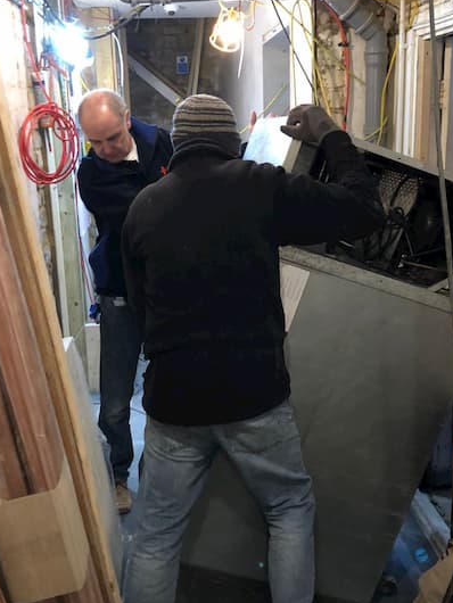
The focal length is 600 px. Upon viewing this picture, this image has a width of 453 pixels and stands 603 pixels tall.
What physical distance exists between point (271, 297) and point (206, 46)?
5.19 m

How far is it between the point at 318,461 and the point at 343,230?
0.74 meters

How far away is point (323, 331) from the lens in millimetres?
1746

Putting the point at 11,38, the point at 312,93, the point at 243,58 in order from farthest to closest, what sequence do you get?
the point at 243,58
the point at 312,93
the point at 11,38

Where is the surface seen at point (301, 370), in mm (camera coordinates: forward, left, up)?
(1777, -222, -206)

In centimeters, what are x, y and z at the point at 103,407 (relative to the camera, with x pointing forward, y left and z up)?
(263, 55, -47)

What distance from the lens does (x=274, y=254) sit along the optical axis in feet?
5.23

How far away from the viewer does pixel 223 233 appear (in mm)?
1520

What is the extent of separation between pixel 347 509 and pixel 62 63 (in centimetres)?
274

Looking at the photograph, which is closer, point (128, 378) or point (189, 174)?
point (189, 174)

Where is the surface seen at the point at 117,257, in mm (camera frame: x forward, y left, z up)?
(2547, 464, 186)

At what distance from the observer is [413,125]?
251cm

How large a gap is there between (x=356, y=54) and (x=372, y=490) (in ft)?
6.70

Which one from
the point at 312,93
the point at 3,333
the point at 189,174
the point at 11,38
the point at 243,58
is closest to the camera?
the point at 3,333

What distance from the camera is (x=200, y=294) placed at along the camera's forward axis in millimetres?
1551

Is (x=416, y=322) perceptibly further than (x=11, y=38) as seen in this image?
No

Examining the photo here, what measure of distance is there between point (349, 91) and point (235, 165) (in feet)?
5.25

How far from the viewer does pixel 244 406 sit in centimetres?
158

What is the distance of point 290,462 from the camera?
5.51ft

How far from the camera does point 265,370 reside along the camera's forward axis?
5.24ft

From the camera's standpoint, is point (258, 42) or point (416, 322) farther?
point (258, 42)

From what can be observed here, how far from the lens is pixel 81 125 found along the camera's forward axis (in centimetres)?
241

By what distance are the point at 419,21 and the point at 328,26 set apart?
0.55 m
